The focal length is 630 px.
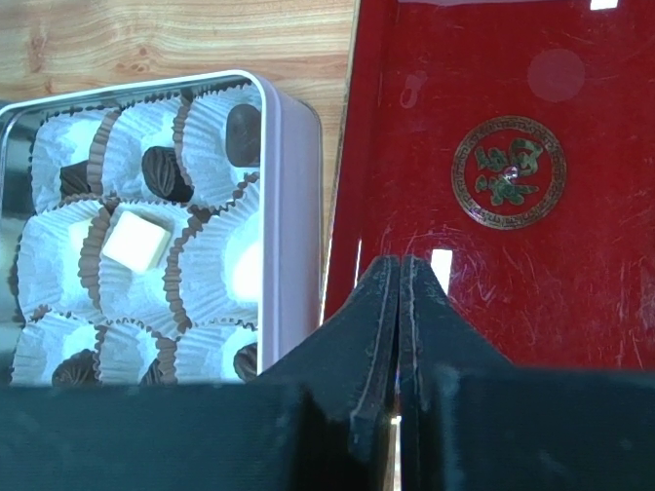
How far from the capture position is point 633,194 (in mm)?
269

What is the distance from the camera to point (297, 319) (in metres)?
0.310

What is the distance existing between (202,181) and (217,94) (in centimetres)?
4.7

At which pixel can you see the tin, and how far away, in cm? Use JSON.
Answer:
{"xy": [291, 221], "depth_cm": 31.1}

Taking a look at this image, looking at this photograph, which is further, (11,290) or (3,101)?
(3,101)

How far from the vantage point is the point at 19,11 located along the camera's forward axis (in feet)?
1.488

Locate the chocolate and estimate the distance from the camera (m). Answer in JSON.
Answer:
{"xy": [134, 240], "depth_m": 0.361}

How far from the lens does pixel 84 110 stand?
0.381m

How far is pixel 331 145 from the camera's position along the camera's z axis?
0.339 m

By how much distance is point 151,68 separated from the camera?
0.398 meters

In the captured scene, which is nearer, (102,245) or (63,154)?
(102,245)

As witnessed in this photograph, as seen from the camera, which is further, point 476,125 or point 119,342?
point 119,342

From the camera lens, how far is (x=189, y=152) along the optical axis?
0.344 m

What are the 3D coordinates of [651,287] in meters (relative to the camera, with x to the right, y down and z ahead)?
(0.143, 0.019, 0.263)

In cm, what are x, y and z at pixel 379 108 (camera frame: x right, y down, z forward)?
(2.8, -7.2, 32.5)

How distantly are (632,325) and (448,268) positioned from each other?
0.286ft

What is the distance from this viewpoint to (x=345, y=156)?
31.8 cm

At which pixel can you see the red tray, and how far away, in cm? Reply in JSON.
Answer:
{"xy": [544, 31], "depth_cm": 29.0}

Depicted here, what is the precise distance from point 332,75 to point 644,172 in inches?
6.68

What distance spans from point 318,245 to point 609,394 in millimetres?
300
